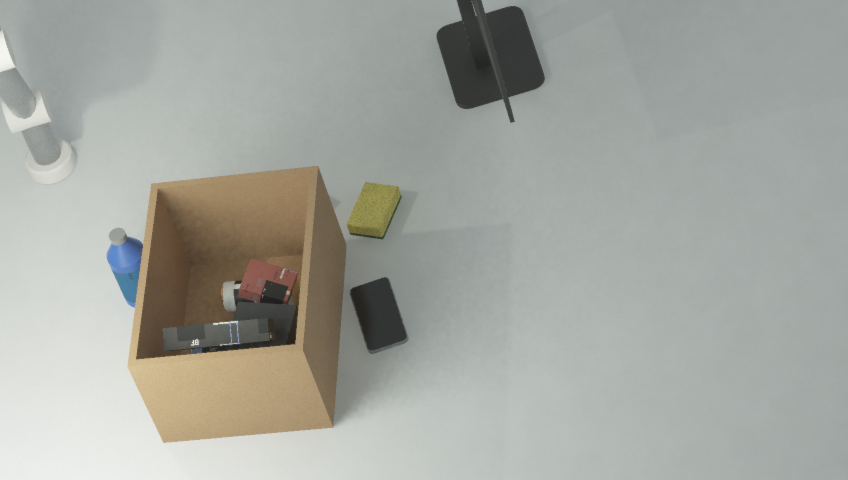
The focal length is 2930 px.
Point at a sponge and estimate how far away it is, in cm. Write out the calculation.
Pixel: (374, 210)
Edges: (356, 203), (392, 218)
Apparent size = √((392 - 356)² + (218 - 203)²) = 39 px
Actual size ≈ 7.3 cm
Depth = focal length × actual size / apparent size = 2930 × 7.3 / 39 = 548.4 cm
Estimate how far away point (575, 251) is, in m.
5.110
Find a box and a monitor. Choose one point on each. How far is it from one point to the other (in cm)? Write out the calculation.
Box: pixel (267, 283), depth ≈ 508.3 cm
Monitor: pixel (476, 61), depth ≈ 540.5 cm
Gap in the image plane ≈ 54.7 cm
Depth gap = 540.5 - 508.3 = 32.2 cm
Distance = √(gap in the image plane² + depth gap²) = √(54.7² + 32.2²) = 63.5 cm
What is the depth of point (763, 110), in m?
5.227
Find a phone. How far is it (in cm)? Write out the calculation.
Pixel: (378, 315)
Edges: (359, 321), (398, 309)
Apparent size = √((398 - 359)² + (321 - 309)²) = 41 px
Actual size ≈ 7.1 cm
Depth = focal length × actual size / apparent size = 2930 × 7.1 / 41 = 507.4 cm
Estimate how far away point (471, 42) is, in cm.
536.6
